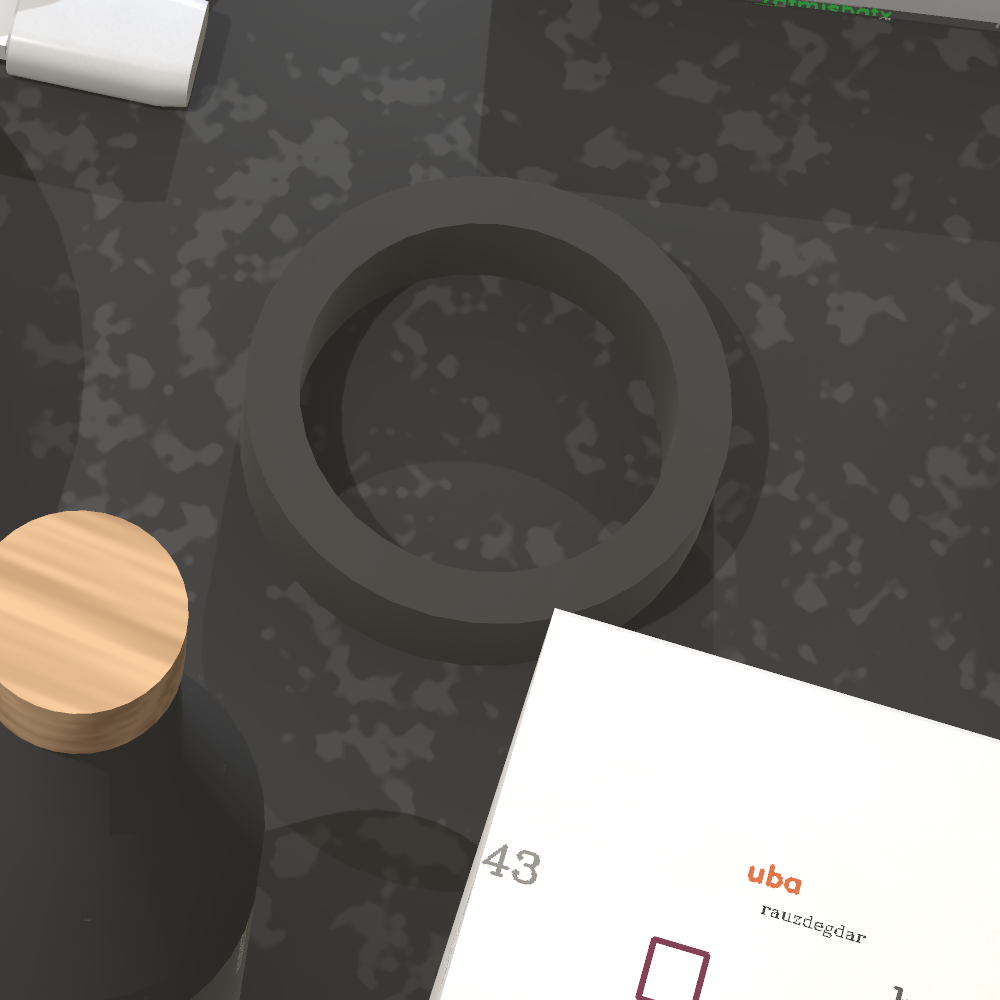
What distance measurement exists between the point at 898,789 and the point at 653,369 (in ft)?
1.142

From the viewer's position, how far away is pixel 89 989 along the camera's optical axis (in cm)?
62.5

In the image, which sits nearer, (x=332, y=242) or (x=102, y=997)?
(x=102, y=997)

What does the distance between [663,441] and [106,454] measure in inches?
4.48

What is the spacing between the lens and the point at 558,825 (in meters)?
0.473

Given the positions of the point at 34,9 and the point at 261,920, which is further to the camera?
the point at 34,9

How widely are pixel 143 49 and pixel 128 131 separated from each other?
0.062ft

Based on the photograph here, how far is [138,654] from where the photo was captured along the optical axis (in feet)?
1.809

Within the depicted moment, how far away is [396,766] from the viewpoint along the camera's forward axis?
79.3 cm

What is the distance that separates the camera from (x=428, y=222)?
0.812 meters

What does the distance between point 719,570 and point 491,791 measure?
0.067m

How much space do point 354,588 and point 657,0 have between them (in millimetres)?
161

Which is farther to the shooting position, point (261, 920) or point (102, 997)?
point (261, 920)

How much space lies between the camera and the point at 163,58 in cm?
83.1

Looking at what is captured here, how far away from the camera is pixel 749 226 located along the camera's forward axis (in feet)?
2.777

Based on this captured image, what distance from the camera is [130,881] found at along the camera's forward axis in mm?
608

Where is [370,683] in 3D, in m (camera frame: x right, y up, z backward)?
(-0.026, -0.037, -0.799)

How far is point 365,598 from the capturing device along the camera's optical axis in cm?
78.6

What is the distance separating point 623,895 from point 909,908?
0.034 meters

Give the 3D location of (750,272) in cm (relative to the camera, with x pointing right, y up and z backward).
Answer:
(5.3, 4.8, -84.2)

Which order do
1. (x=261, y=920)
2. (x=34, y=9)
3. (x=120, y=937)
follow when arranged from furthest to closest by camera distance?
(x=34, y=9) → (x=261, y=920) → (x=120, y=937)

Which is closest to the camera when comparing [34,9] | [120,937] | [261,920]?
[120,937]

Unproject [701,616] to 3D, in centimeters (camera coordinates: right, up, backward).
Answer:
(4.1, -2.4, -81.2)
